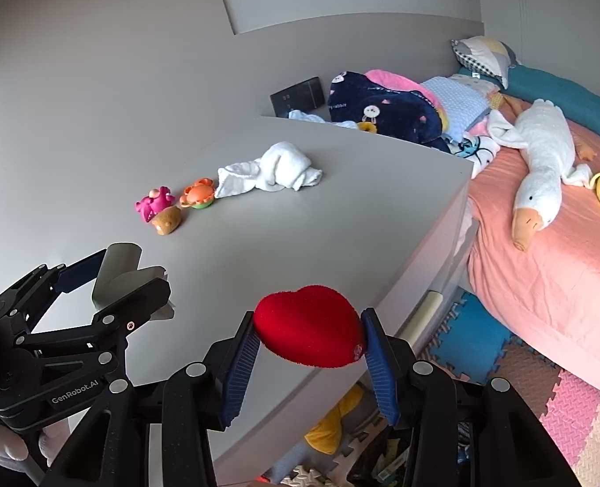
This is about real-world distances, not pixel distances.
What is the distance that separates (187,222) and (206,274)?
114mm

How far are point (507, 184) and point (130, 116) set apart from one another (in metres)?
0.966

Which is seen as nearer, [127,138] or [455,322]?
[127,138]

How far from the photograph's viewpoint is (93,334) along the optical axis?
9.4 centimetres

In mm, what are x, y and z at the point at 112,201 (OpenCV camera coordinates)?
(-381, -87, 450)

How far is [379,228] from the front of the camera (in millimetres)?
266

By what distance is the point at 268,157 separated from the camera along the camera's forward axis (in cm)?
31.6

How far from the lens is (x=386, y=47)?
77.8 cm

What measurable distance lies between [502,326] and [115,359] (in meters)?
1.128

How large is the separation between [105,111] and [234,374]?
531 mm

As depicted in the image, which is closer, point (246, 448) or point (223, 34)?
point (246, 448)

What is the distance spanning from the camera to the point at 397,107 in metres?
0.525

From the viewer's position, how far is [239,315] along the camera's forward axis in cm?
23.3

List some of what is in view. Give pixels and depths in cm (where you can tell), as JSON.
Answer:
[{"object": "pink bed", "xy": [575, 271]}, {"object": "white plush goose", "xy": [540, 157]}, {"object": "red heart-shaped sponge", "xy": [310, 326], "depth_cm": 9.9}]

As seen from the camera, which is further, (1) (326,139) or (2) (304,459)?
(2) (304,459)

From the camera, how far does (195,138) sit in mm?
525

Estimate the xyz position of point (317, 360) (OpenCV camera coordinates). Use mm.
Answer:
(6, 45, 97)

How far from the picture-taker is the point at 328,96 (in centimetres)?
70.9
